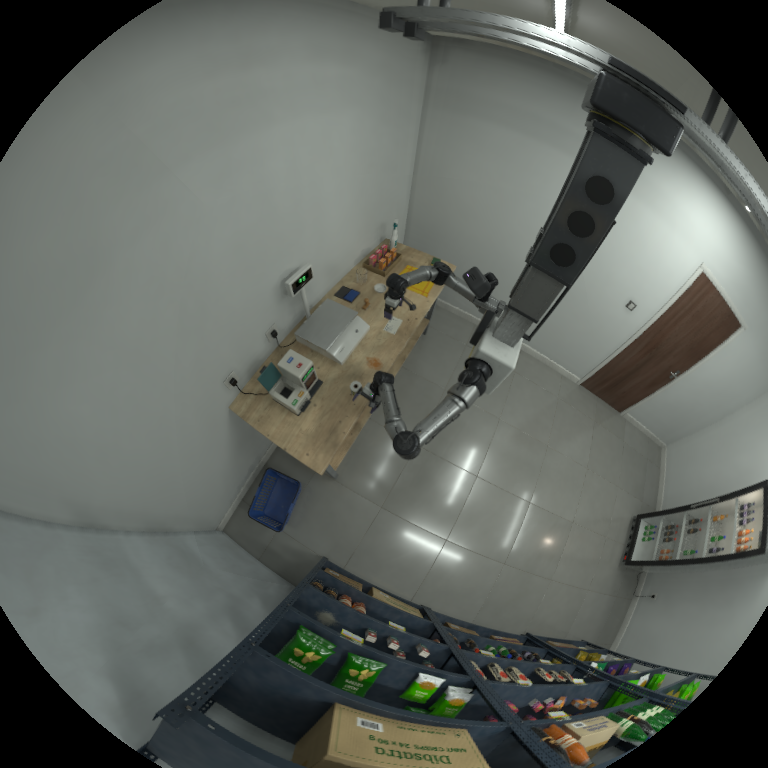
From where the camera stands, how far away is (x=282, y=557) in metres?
1.701

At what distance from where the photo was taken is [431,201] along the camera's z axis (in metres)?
1.924

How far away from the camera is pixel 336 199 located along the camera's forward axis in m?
1.225

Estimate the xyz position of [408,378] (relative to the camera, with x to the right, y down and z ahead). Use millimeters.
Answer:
(228, -51, 2482)

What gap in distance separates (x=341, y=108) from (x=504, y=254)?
176.3cm

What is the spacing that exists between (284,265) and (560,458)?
9.253ft

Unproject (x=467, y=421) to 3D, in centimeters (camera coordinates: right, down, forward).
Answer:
(75.7, 34.0, 232.6)

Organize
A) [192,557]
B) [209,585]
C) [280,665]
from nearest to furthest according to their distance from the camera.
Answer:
1. [280,665]
2. [209,585]
3. [192,557]

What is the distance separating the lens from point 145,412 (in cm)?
77.1

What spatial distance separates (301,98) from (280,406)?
1.479m

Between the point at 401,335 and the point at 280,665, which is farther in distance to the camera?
the point at 401,335

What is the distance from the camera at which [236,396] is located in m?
1.344

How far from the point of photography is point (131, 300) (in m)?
0.548

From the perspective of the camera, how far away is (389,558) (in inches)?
69.75

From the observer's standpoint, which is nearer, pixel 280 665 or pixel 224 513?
pixel 280 665

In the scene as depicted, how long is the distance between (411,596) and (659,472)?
3633 millimetres

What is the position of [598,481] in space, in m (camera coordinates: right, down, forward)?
(2.307, 1.049, 2.087)

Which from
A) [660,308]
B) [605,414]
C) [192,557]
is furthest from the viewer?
[605,414]

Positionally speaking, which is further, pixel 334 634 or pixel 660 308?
pixel 660 308

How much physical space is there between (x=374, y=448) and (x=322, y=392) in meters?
0.955

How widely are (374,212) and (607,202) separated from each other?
1.612 metres

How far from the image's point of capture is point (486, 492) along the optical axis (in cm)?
204.4

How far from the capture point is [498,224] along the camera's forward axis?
179.3 cm
